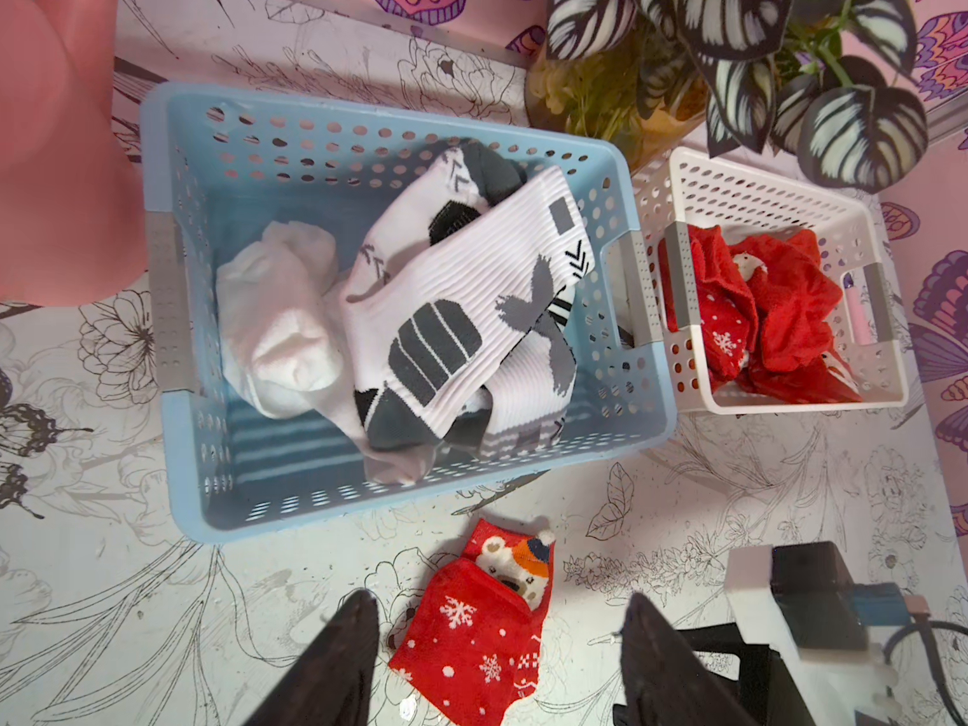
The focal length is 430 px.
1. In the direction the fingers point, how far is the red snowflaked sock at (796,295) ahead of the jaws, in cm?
Around 32.1 centimetres to go.
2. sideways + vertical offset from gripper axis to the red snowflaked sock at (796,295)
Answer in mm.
Move the gripper 273 millimetres to the right and 29 millimetres down.
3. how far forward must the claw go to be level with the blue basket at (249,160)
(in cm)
Roughly 22.6 centimetres.
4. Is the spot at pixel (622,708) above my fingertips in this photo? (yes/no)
No.
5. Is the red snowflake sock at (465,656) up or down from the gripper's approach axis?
For pointing at the red snowflake sock at (465,656), the required vertical shift in gripper coordinates is down.
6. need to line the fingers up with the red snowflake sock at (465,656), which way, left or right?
Easy: left.
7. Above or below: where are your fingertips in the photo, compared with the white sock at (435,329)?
The fingertips appear below the white sock at (435,329) in the photo.
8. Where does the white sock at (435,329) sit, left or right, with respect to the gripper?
For the white sock at (435,329), it's left.
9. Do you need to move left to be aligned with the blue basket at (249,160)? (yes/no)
Yes
